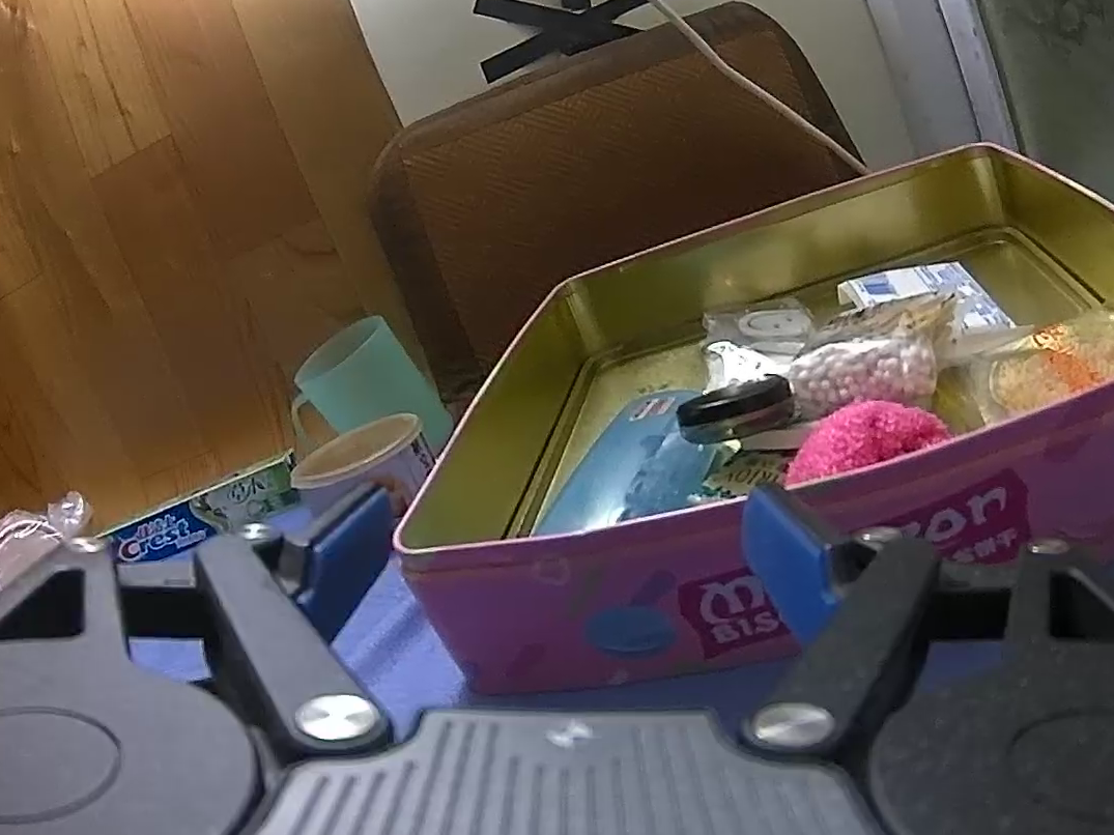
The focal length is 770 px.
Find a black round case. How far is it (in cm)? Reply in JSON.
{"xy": [737, 413], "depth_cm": 28.4}
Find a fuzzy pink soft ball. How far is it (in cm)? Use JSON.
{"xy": [866, 439], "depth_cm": 22.7}
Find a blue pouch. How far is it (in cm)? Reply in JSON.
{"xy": [628, 479], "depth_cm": 30.5}
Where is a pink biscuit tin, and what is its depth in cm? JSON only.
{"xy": [1073, 488], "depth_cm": 17.8}
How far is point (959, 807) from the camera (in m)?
0.042
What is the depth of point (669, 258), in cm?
48.9
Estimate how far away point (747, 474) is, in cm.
28.5
